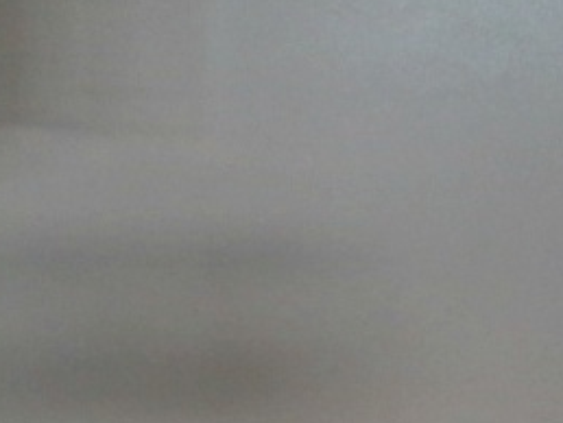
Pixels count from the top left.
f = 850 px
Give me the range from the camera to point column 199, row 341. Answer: 67.3 cm
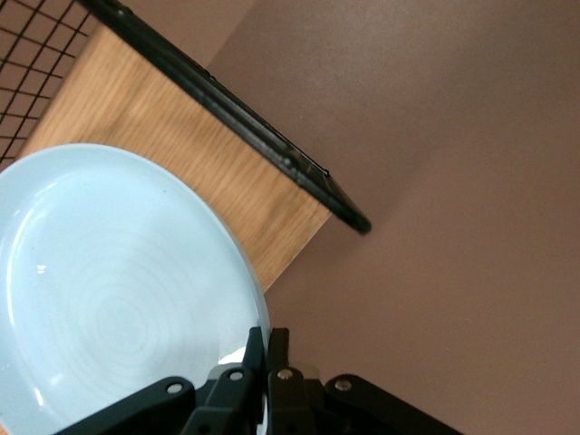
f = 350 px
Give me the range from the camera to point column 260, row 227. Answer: 18.5 cm
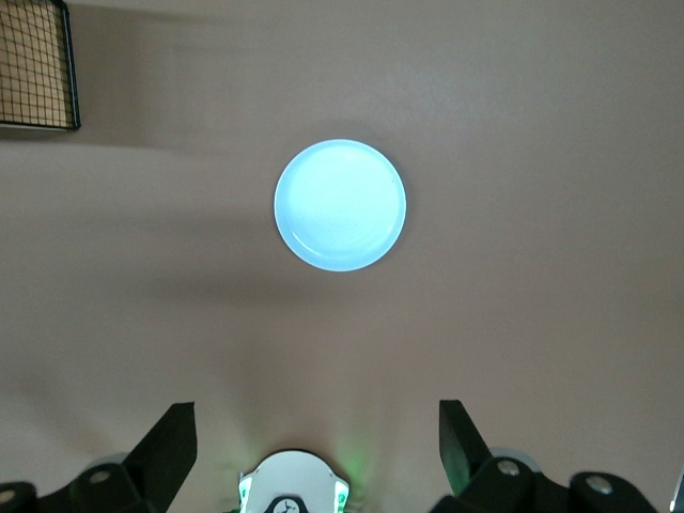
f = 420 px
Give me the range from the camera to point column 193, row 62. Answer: 54.9 cm
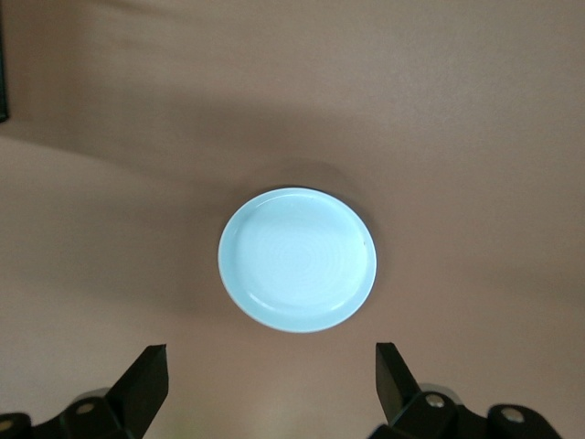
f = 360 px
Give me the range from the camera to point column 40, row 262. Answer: 47.2 cm
